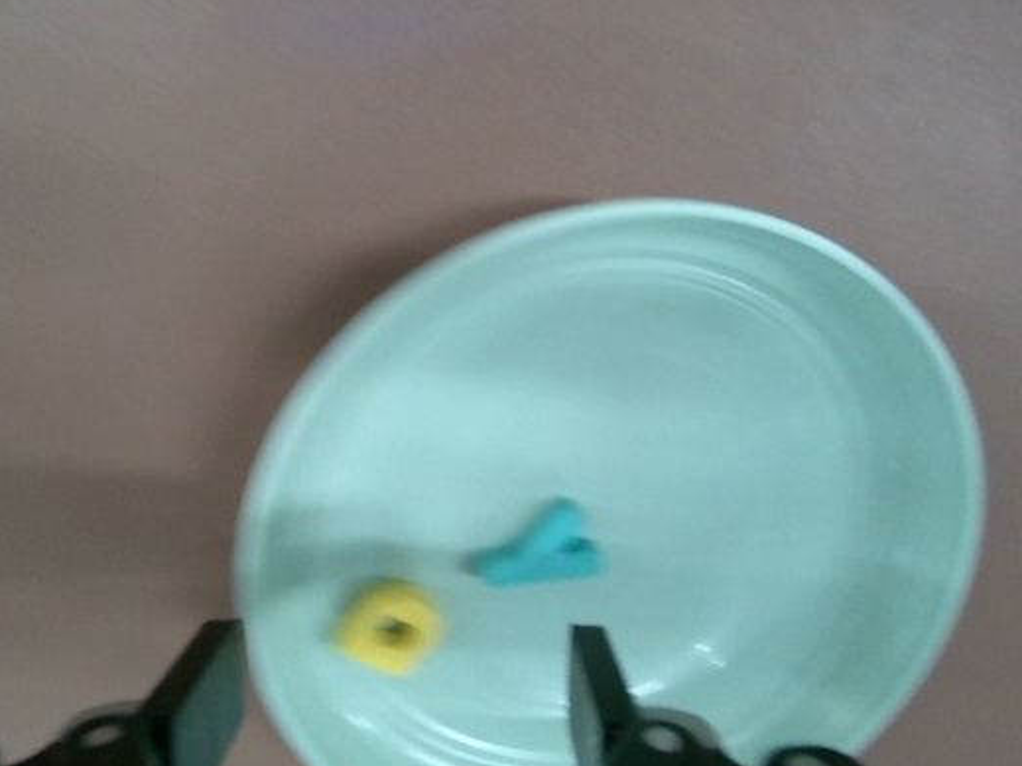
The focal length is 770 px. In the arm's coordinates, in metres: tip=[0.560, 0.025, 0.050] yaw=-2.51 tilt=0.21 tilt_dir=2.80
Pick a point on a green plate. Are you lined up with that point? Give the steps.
Green plate: at (702, 373)
Spot straight below the gripper: (397, 544)
Gap right in the picture ≈ 0.084 m
Gap up in the picture ≈ 0.046 m
Picture right, in the arm's axes = (cos(yaw), sin(yaw)) = (cos(-2.51), sin(-2.51)) = (-0.807, -0.590)
Picture up, in the arm's axes = (-sin(yaw), cos(yaw)) = (0.590, -0.807)
Move = gap right × picture right + gap up × picture up = 0.084 × (-0.807, -0.590) + 0.046 × (0.590, -0.807) = (-0.041, -0.087) m
Goal = tip + move = (0.560, 0.025) + (-0.041, -0.087) = (0.519, -0.062) m
Distance to move = √((-0.041)² + (-0.087)²) = 0.096 m
Lined up (within 0.02 m)? 0.096 ≥ 0.02, so no
